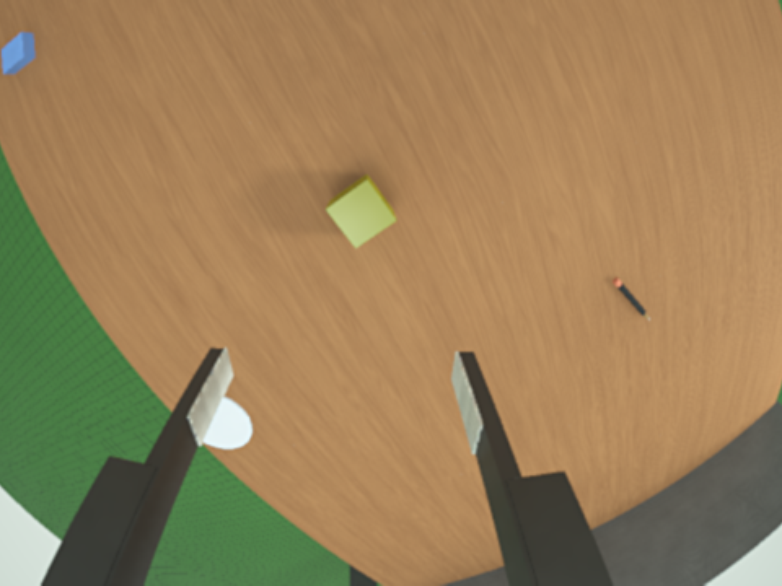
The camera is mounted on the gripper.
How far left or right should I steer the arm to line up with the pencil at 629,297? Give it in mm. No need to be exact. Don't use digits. right: three hundred twenty-five millimetres
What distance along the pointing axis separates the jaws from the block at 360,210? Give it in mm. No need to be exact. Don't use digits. two hundred three millimetres
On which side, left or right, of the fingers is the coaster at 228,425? left
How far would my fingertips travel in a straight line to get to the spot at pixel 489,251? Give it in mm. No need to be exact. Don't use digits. two hundred eighty-three millimetres
